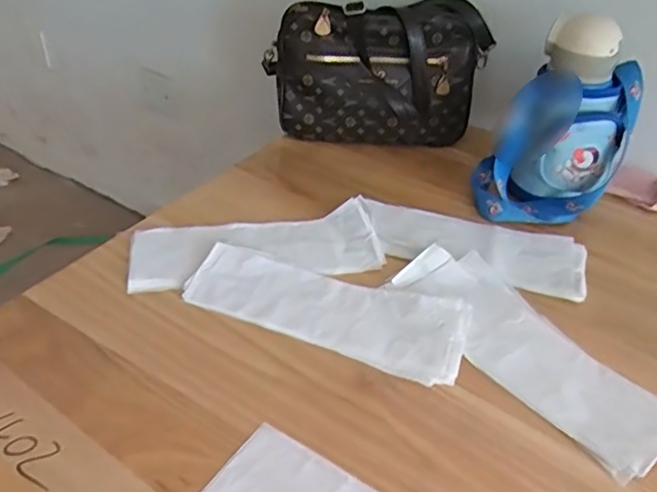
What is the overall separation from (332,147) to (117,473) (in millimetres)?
491

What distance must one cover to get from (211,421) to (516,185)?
436mm

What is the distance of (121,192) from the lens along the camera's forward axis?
1554mm

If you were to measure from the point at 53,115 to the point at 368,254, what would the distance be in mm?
1164

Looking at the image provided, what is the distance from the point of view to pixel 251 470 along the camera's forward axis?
442mm

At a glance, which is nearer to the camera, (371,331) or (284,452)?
(284,452)

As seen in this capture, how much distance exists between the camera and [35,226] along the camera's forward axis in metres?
1.469

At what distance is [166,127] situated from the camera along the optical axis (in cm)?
131.8

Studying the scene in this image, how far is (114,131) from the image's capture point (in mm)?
1425

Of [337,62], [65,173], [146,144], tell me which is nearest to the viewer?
[337,62]

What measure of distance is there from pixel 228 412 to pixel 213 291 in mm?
132

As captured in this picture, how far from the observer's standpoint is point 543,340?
550mm

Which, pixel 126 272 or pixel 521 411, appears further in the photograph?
pixel 126 272

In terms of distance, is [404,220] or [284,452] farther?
[404,220]

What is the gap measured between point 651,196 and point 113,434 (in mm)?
641

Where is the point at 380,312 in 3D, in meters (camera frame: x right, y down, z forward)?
(0.049, 0.062, 0.566)

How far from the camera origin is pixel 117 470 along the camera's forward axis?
0.441m

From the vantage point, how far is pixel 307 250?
63.4 cm

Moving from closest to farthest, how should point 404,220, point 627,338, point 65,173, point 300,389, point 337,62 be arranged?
point 300,389
point 627,338
point 404,220
point 337,62
point 65,173

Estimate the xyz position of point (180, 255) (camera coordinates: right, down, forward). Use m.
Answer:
(-0.148, 0.010, 0.611)

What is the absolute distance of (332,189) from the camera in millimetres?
753

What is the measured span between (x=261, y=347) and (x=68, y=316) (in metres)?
0.183

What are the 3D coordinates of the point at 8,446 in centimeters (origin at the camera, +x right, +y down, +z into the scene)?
(-23.5, 14.7, 44.9)
